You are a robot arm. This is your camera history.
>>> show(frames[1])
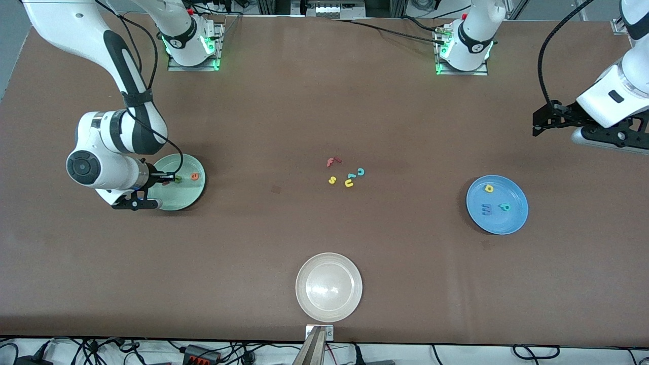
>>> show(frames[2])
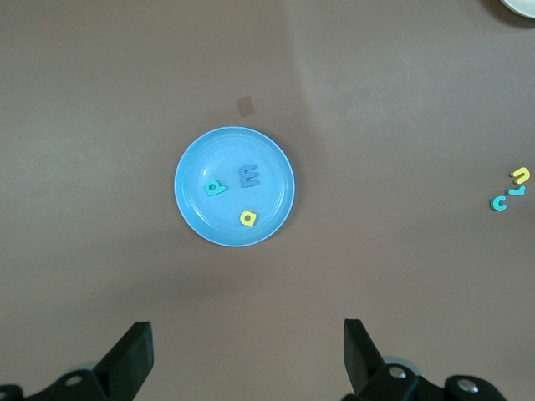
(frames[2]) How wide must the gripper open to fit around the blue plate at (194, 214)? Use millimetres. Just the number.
199
